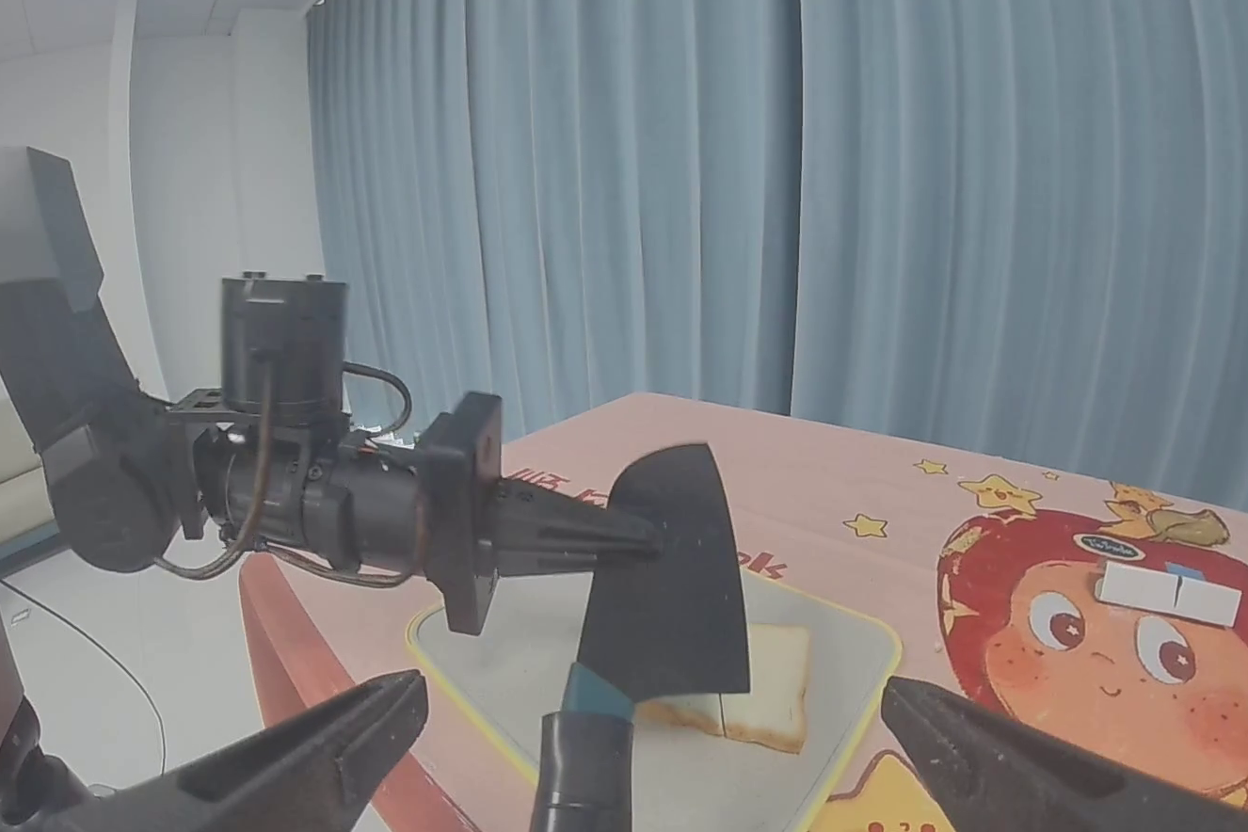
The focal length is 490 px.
The estimated width of the black-bladed knife is 6.1 centimeters.
